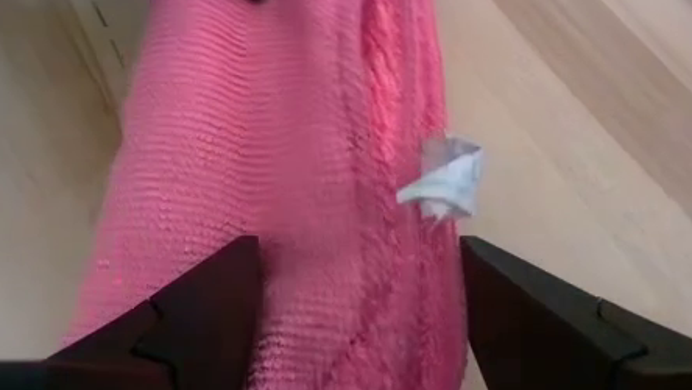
**Question:** How would the gripper need to translate, in its own coordinates, for its tips to touch the pink microfiber towel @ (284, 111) (cm)?
**Answer:** 2 left, 3 up and 1 forward

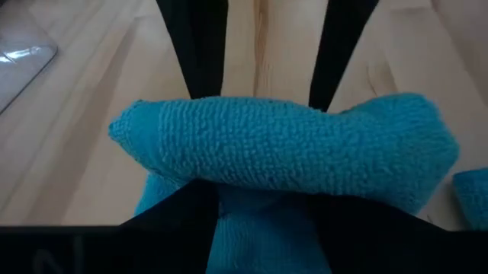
**Question:** How would the gripper need to translate, in its own coordinates, for its tips to touch the sky-blue microfiber towel @ (470, 181) (cm)?
**Answer:** 8 right, 0 up and 0 back

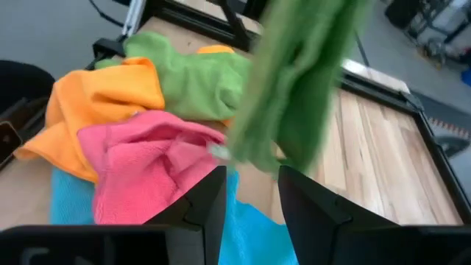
**Question:** How would the gripper need to translate, in its own coordinates, for its tips to touch the green towel @ (202, 78) (cm)?
**Answer:** 6 left, 0 up and 30 forward

